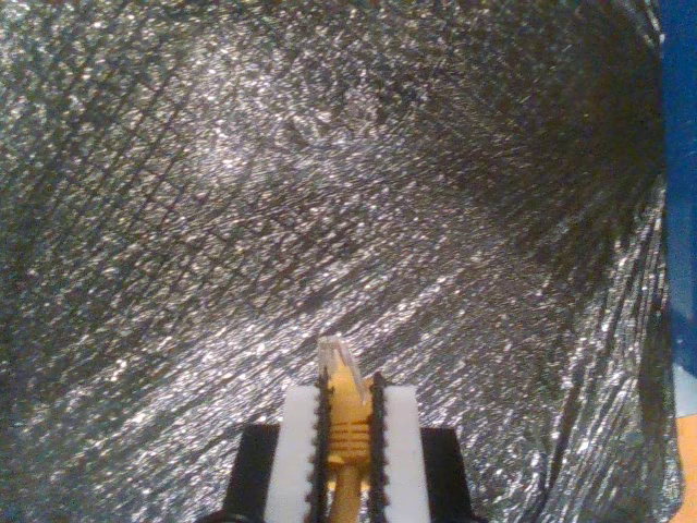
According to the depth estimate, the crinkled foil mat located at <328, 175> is 273 mm from the camera.
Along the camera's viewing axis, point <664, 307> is 321 mm out.
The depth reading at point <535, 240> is 300 mm.
